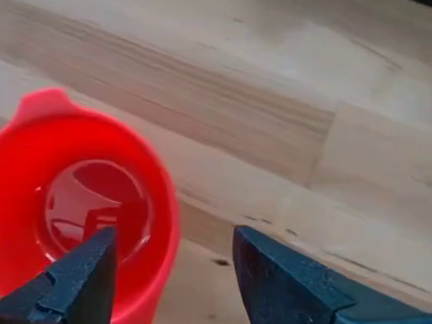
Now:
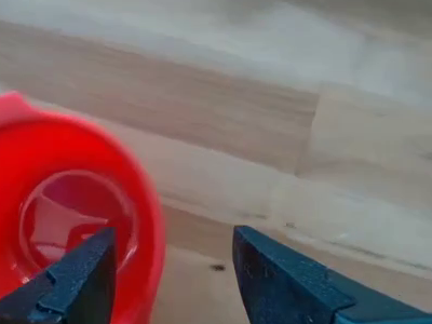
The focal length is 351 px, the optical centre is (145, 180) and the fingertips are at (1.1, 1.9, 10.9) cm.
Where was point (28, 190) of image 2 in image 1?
[57, 173]
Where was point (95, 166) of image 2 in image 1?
[120, 159]
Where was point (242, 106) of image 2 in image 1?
[262, 117]
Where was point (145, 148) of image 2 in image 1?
[168, 147]
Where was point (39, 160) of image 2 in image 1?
[71, 148]
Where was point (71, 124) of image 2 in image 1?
[105, 121]
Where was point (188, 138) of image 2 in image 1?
[209, 142]
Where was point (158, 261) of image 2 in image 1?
[170, 251]
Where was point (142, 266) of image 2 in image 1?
[154, 255]
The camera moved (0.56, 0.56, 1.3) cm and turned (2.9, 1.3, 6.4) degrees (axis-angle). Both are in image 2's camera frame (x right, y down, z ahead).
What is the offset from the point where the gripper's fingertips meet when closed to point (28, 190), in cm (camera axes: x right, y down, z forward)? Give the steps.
In image 1: (57, 173)
Lens distortion: small
Corrected for the turn = (57, 173) rotated by (-2.9, -1.3, -6.4) degrees = (49, 201)
Shift in x = 49 − 28 = 21 px
Pixels from centre = 49 − 145 = -96 px
Depth = (focal length × move right − pixels from centre × move ahead) ÷ shift = (351 × 0.56 − (-96) × 1.3) ÷ 21 = (196.56 − (-124.8)) ÷ 21 = 321.36 ÷ 21 = 15.3 cm
Right of the camera = (x − centre x) × depth ÷ focal length = (28 − 145) × 15.3 ÷ 351 = -5.1 cm
Down from the camera = (y − centre y) × depth ÷ focal length = (190 − 180) × 15.3 ÷ 351 = 0.4 cm
Offset = (right, down, depth) − fingertips = (-5.1, 0.4, 15.3) − (1.1, 1.9, 10.9) = (-6.2, -1.5, 4.4) cm
Would closing now pinch that exact spot? no
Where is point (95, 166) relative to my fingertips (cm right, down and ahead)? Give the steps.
In image 1: (120, 159)
Lens distortion: small
Corrected for the turn = (120, 159) rotated by (-2.9, -1.3, -6.4) degrees = (111, 180)
Shift in x = 111 − 95 = 16 px
Pixels from centre = 111 − 145 = -34 px
Depth = (focal length × move right − pixels from centre × move ahead) ÷ shift = (351 × 0.56 − (-34) × 1.3) ÷ 16 = (196.56 − (-44.2)) ÷ 16 = 240.76 ÷ 16 = 15.0 cm
Right of the camera = (x − centre x) × depth ÷ focal length = (95 − 145) × 15.0 ÷ 351 = -2.1 cm
Down from the camera = (y − centre y) × depth ÷ focal length = (166 − 180) × 15.0 ÷ 351 = -0.6 cm
Offset = (right, down, depth) − fingertips = (-2.1, -0.6, 15.0) − (1.1, 1.9, 10.9) = (-3.2, -2.5, 4.1) cm
Would closing now pinch that exact spot? no
